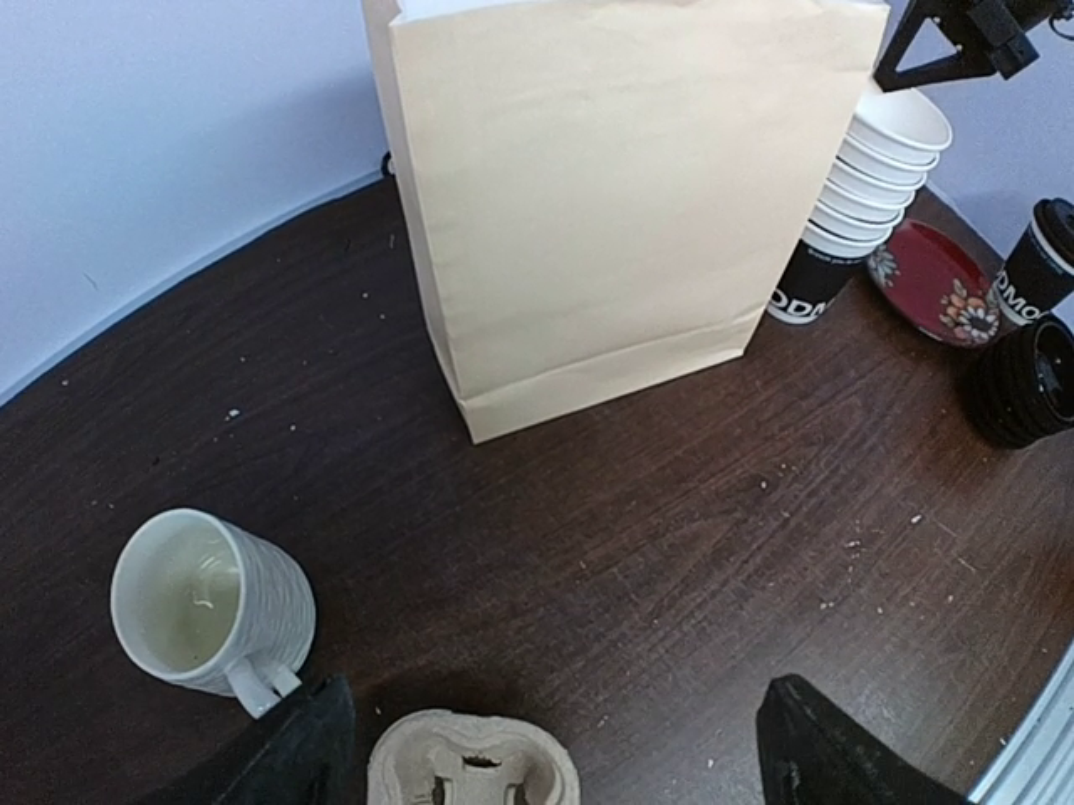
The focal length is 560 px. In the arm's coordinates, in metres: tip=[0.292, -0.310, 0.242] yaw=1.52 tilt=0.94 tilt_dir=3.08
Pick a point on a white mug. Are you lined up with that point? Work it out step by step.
White mug: pixel (213, 612)
Spot straight below the gripper: (551, 713)
Offset right in the picture ≈ -0.214 m
Offset up in the picture ≈ 0.041 m
Picture right, in the arm's axes = (cos(yaw), sin(yaw)) = (cos(1.52), sin(1.52)) = (0.051, 0.999)
Picture up, in the arm's axes = (-sin(yaw), cos(yaw)) = (-0.999, 0.051)
Move = offset right × picture right + offset up × picture up = -0.214 × (0.051, 0.999) + 0.041 × (-0.999, 0.051) = (-0.052, -0.212) m
Target = tip + move = (0.292, -0.310) + (-0.052, -0.212) = (0.240, -0.522) m
Distance to move = √((-0.052)² + (-0.212)²) = 0.218 m
Lined up (within 0.02 m)? 0.218 ≥ 0.02, so no
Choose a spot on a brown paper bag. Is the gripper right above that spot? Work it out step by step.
Brown paper bag: pixel (613, 163)
Spot straight below the gripper: (551, 713)
Offset right in the picture ≈ 0.021 m
Offset up in the picture ≈ 0.188 m
Picture right, in the arm's axes = (cos(yaw), sin(yaw)) = (cos(1.52), sin(1.52)) = (0.051, 0.999)
Picture up, in the arm's axes = (-sin(yaw), cos(yaw)) = (-0.999, 0.051)
Move = offset right × picture right + offset up × picture up = 0.021 × (0.051, 0.999) + 0.188 × (-0.999, 0.051) = (-0.187, 0.031) m
Target = tip + move = (0.292, -0.310) + (-0.187, 0.031) = (0.105, -0.279) m
Distance to move = √((-0.187)² + 0.031²) = 0.190 m
Lined up (within 0.02 m)? 0.190 ≥ 0.02, so no
